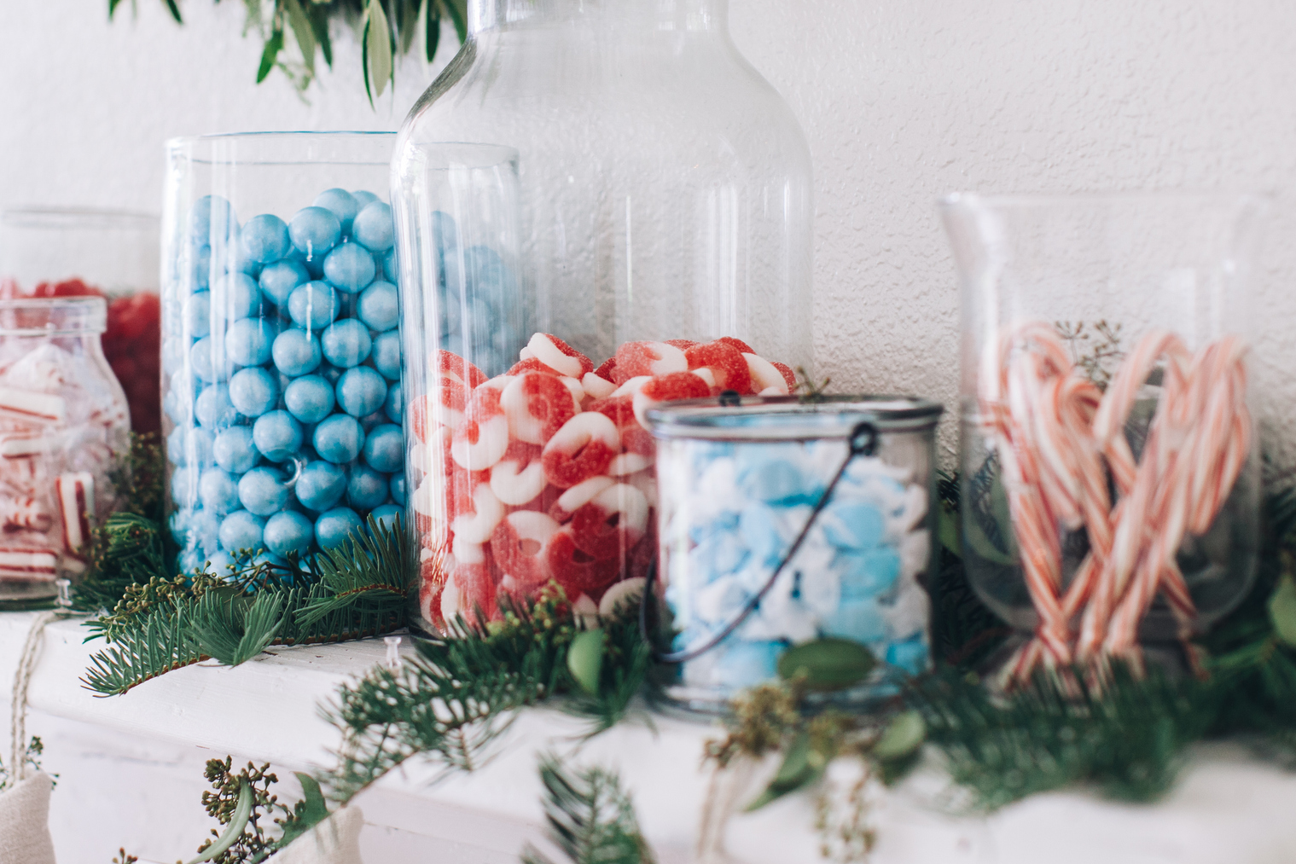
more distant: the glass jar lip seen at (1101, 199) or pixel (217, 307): pixel (217, 307)
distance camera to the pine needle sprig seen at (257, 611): 25.3 inches
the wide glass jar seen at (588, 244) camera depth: 25.2 inches
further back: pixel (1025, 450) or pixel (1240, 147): pixel (1240, 147)
